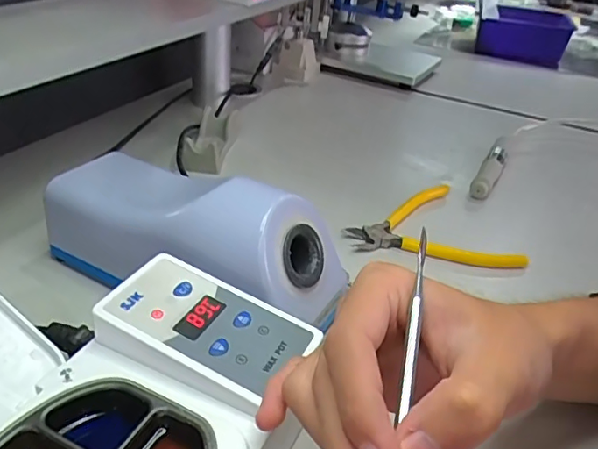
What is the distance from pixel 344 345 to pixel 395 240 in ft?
0.91

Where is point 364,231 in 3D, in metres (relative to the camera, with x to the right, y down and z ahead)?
(0.058, 0.007, 0.464)

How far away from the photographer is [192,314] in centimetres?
27.6

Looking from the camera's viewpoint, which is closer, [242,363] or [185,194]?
[242,363]

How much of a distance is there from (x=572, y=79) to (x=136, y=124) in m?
0.99

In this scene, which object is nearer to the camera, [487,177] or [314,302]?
[314,302]

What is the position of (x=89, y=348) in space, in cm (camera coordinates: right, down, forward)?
(-10.7, 6.3, 26.9)

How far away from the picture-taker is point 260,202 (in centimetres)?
33.1

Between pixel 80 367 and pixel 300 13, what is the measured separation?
689 millimetres

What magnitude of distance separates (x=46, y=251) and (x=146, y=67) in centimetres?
36.4

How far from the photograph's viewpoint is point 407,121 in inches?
33.42

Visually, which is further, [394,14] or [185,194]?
[394,14]

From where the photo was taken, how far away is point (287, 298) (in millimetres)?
316

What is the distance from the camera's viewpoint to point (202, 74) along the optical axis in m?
0.70

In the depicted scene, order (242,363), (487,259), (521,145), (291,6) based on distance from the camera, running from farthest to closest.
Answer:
1. (291,6)
2. (521,145)
3. (487,259)
4. (242,363)

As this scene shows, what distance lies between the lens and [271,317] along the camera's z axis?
284 mm

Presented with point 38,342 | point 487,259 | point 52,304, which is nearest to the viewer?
point 38,342

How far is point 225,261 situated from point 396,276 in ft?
0.43

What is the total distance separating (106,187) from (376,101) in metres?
0.58

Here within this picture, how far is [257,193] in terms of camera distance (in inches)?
13.14

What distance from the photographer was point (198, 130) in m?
0.61

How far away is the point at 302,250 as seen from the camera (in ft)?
1.10

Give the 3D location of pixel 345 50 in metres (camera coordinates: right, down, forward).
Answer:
(0.083, -0.310, 0.942)
